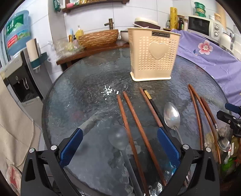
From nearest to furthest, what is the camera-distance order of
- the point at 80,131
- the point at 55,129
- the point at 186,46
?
the point at 80,131 < the point at 55,129 < the point at 186,46

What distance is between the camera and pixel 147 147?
134 mm

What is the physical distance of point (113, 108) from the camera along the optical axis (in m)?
0.204

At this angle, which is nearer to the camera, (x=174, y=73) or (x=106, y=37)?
(x=174, y=73)

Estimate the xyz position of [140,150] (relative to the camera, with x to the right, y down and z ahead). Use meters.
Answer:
(0.033, 0.081, 0.134)

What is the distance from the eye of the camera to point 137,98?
0.220m

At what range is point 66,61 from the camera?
626mm

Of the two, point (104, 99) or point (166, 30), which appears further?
point (166, 30)

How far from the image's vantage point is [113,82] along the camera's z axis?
27.5cm

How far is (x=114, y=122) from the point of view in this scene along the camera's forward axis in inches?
7.07

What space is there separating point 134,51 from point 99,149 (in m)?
0.231

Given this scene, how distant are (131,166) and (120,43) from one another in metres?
0.888

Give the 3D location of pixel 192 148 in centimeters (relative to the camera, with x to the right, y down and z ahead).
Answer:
(13.8, 8.9, 11.8)

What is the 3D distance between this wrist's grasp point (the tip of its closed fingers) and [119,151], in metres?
0.049

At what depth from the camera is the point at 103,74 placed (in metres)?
0.320

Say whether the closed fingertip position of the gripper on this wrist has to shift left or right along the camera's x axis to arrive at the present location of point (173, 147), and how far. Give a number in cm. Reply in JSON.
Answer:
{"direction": "right", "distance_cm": 4.8}

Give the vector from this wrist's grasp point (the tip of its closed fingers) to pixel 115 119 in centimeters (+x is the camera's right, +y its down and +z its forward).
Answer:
(-1.0, 0.1, 5.3)

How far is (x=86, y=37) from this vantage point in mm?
579

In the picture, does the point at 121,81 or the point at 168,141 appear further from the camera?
the point at 121,81

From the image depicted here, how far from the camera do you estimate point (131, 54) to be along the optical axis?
237 millimetres

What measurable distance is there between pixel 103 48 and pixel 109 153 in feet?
2.338

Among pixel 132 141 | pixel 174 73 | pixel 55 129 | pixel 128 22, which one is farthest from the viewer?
pixel 128 22

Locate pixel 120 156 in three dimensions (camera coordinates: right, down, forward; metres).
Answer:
(0.000, 0.089, 0.130)

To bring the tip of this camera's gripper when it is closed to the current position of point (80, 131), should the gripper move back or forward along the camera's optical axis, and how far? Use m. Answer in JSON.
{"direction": "back", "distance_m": 0.029}

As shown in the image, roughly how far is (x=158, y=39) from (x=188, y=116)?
0.652ft

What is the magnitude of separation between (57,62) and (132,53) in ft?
2.342

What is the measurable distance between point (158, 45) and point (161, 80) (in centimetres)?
11.7
